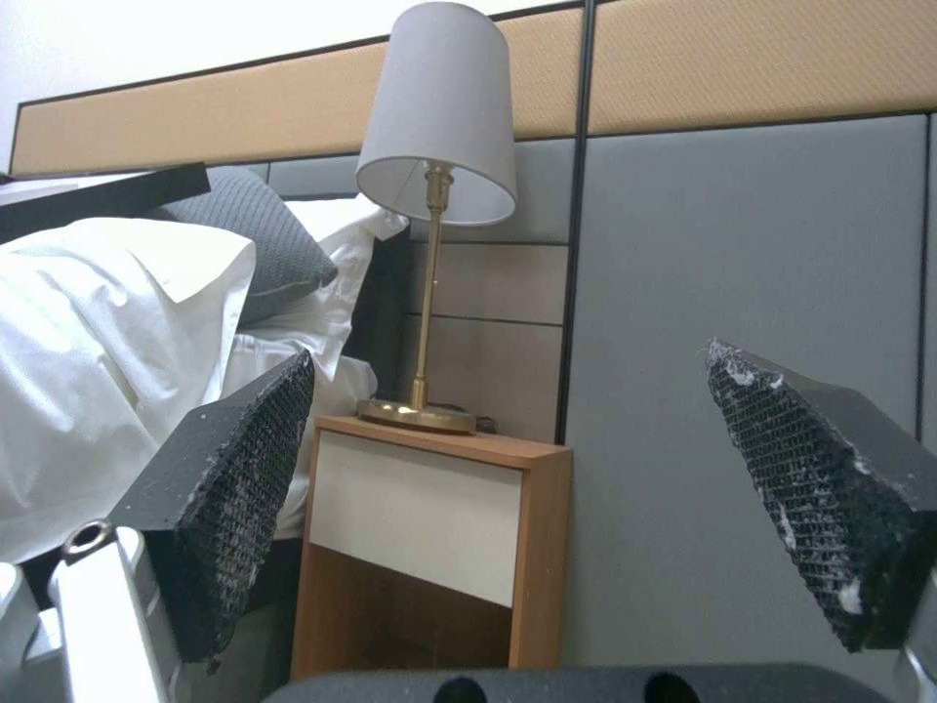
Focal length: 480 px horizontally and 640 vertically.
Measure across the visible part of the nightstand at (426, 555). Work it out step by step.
Actual span ≈ 46.4 cm
Edge pixels: (303, 547), (564, 565)
Span in pixels = sqrt((564 - 303)^2 + (565 - 547)^2) = 262 px
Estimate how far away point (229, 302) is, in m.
0.58
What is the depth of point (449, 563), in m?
0.69
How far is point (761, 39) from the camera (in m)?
0.82
